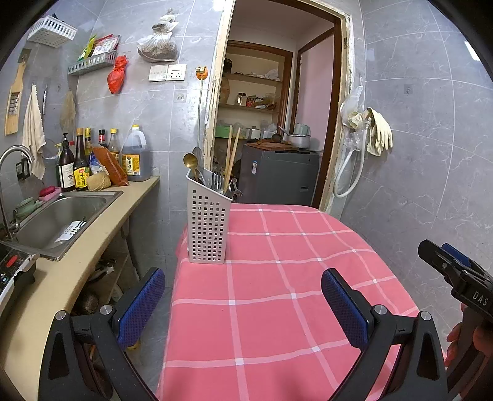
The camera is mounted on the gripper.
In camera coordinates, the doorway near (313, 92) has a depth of one thousand three hundred ninety-two millimetres.
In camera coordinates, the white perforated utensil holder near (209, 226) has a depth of three hundred twenty-four millimetres.
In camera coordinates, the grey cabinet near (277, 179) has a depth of one thousand three hundred fifty millimetres.
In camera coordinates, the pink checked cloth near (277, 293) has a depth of three hundred one millimetres.
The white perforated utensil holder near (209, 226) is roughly seventy-two millimetres across.
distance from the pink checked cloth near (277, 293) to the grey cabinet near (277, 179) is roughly one thousand one hundred thirty-seven millimetres
